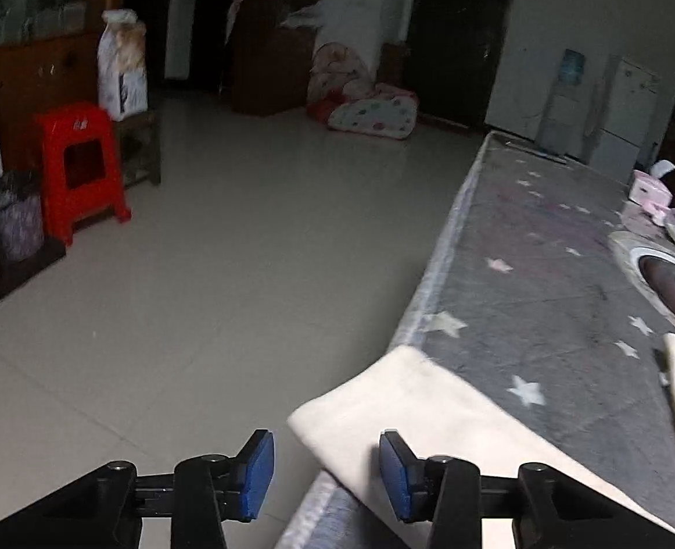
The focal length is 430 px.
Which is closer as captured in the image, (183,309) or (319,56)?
(183,309)

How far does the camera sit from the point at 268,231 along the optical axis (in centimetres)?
176.5

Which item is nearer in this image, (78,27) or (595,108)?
(78,27)

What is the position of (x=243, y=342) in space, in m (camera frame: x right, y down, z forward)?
(-0.269, 0.191, 1.200)

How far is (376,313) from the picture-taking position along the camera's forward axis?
4.625 ft

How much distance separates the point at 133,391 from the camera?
0.986 meters

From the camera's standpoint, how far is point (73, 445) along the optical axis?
2.674 ft

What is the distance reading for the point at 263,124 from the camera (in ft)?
10.648

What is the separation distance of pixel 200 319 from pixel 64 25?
1534 mm

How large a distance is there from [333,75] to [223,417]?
11.802 ft

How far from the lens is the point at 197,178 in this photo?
218.0cm

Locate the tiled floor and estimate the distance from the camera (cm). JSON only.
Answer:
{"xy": [208, 276], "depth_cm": 144.9}

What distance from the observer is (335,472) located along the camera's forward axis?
0.518 feet

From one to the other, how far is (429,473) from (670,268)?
1.869 feet

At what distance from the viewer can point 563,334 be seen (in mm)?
270

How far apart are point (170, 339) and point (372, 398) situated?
43.53 inches

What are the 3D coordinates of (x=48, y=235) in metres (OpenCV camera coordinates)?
(-1.098, -0.187, 1.389)
